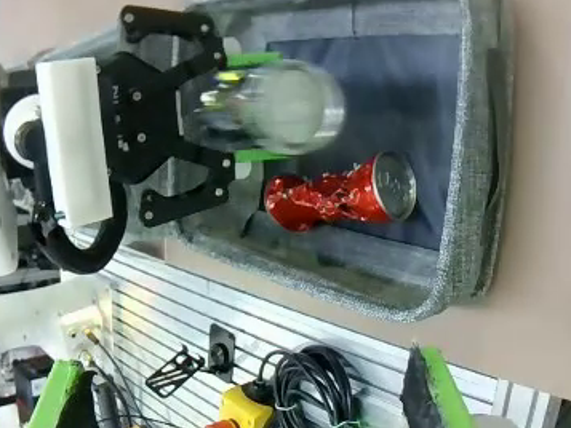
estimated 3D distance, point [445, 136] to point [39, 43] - 79.4 centimetres
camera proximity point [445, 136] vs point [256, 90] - point [256, 90]
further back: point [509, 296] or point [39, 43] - point [39, 43]
